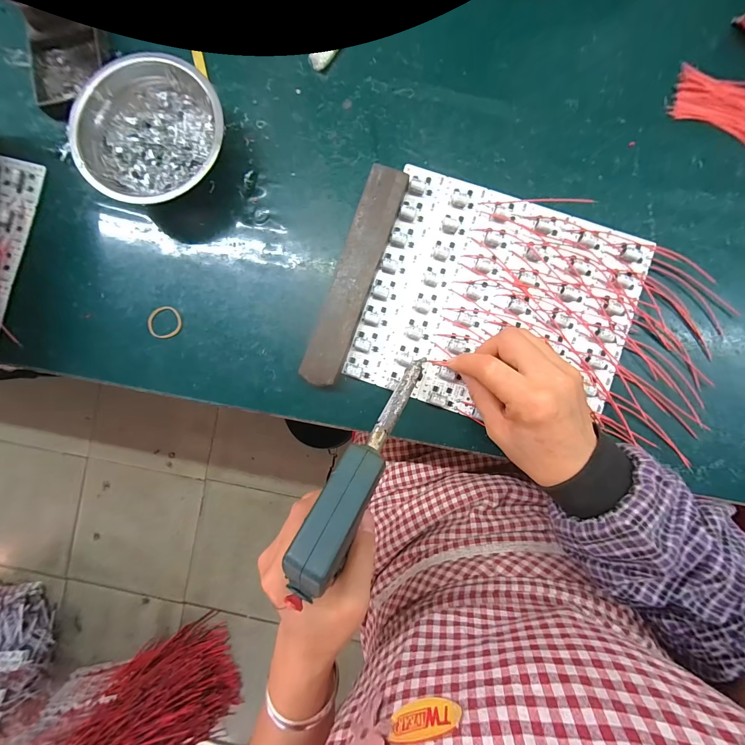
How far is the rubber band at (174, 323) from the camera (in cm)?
29.9
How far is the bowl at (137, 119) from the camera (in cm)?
28.4
